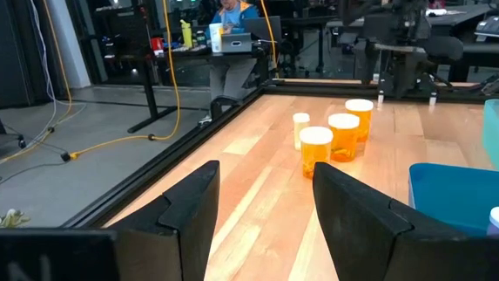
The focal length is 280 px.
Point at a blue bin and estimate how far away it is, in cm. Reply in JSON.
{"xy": [455, 193], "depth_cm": 29.3}
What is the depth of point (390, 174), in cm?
39.9
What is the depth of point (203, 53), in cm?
223.1
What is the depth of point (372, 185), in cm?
37.9
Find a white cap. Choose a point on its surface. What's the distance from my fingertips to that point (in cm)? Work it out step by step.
Where the fingertips would meet: pixel (269, 176), depth: about 11.0 cm
White cap: pixel (343, 120), depth: about 42.8 cm
Ahead = object depth - fingertip depth = 42.8 - 11.0 = 31.8 cm
Right of the fingertips: about 14.3 cm
Down from the fingertips: about -2.8 cm
Straight-line distance = sqrt(ahead^2 + right^2 + down^2) = sqrt(31.8^2 + 14.3^2 + (-2.8)^2) = 35.0 cm
